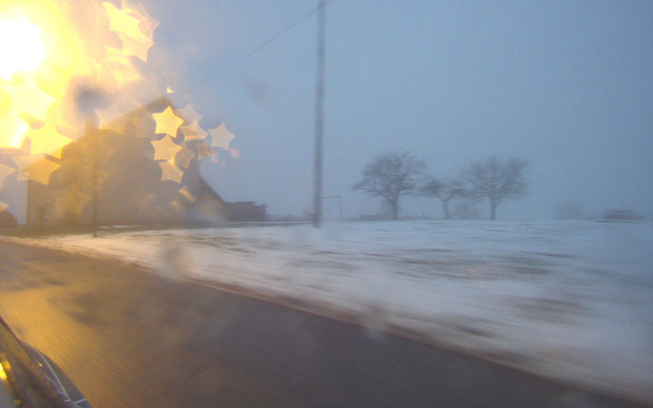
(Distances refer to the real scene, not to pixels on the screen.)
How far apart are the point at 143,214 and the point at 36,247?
13121mm

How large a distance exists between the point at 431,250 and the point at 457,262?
1790 mm

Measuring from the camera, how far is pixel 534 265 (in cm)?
676

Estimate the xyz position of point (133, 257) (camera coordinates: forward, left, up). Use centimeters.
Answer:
(1044, 579, -163)

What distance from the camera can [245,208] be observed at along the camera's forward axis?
131 feet

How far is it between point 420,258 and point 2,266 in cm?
1164

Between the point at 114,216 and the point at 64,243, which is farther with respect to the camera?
the point at 114,216

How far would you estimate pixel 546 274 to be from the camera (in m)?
6.03

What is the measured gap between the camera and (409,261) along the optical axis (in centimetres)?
734

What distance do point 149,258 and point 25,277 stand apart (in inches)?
110

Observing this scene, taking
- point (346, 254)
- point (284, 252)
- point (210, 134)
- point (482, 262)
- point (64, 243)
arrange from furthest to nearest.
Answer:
1. point (64, 243)
2. point (284, 252)
3. point (346, 254)
4. point (482, 262)
5. point (210, 134)

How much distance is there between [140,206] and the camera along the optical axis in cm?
2792

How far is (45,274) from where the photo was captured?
867cm

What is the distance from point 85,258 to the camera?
11.2 meters

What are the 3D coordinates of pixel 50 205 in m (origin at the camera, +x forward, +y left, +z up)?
(27.00, 21.60, -0.20)

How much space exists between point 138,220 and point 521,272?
28.4 meters

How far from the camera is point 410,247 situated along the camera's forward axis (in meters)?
9.37

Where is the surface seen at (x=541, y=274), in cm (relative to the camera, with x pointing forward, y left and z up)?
(596, -387, -123)

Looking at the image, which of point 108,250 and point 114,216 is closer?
point 108,250

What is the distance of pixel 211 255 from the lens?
32.1ft

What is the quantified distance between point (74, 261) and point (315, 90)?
42.0 feet

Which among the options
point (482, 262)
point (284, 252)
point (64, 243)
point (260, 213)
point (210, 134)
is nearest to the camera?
point (210, 134)

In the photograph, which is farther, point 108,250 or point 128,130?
point 128,130
